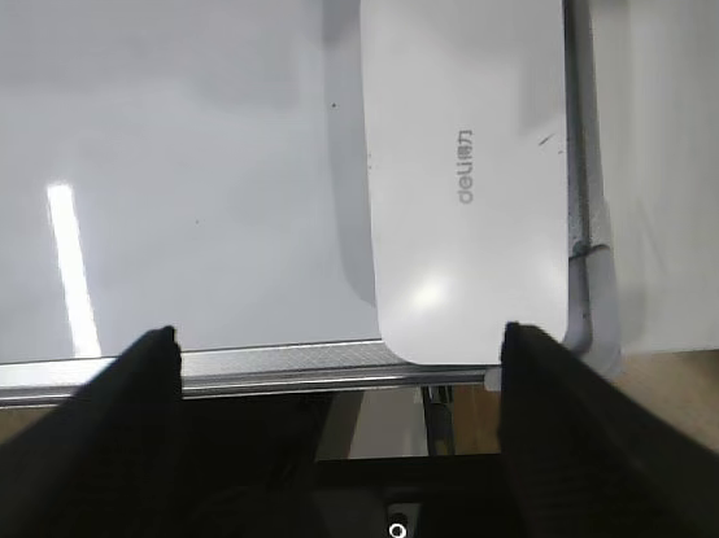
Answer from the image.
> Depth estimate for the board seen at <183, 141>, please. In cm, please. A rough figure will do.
25 cm
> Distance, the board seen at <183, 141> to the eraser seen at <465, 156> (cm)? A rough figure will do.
12 cm
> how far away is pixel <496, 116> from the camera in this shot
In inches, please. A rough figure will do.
8 in
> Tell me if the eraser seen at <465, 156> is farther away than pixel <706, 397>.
no
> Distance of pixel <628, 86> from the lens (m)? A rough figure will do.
0.23 m
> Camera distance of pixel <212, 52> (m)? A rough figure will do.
0.24 m
